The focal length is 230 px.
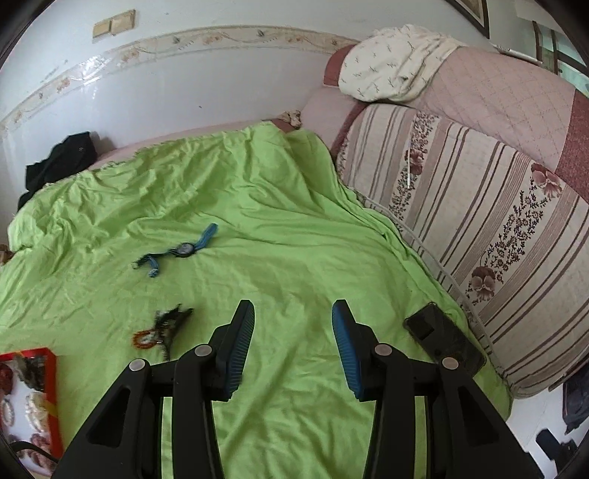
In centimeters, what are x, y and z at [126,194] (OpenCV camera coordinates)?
(-42.4, -11.7, 45.7)

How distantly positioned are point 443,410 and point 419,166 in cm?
46.1

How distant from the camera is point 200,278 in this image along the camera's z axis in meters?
0.413

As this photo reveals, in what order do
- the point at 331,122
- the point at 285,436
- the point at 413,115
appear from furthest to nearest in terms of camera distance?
the point at 331,122 > the point at 413,115 > the point at 285,436

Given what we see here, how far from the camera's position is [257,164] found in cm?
53.3

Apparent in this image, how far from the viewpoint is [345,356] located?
0.084 metres

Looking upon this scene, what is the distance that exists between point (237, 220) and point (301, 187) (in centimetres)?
17.4

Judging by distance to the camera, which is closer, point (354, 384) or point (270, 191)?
point (354, 384)

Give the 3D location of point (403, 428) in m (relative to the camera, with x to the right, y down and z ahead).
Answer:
(0.029, 0.049, 0.040)

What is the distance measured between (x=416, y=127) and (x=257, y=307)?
47.1 centimetres

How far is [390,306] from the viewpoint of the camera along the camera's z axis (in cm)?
35.5

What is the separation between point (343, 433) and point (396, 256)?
0.359 metres

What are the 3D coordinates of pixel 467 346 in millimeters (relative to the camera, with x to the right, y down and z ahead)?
(284, 171, 265)

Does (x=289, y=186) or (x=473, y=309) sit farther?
(x=289, y=186)

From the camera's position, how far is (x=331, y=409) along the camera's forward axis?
0.765 ft

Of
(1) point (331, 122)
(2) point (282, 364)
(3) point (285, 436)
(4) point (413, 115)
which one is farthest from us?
(1) point (331, 122)

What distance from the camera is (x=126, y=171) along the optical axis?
455 mm

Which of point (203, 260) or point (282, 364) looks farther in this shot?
point (203, 260)

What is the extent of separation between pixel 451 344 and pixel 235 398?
33.8 centimetres

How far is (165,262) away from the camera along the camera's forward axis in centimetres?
43.8

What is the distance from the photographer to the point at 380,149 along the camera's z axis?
49.5 centimetres

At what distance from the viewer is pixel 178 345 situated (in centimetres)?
30.0

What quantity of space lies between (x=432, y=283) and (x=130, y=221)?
70.3cm
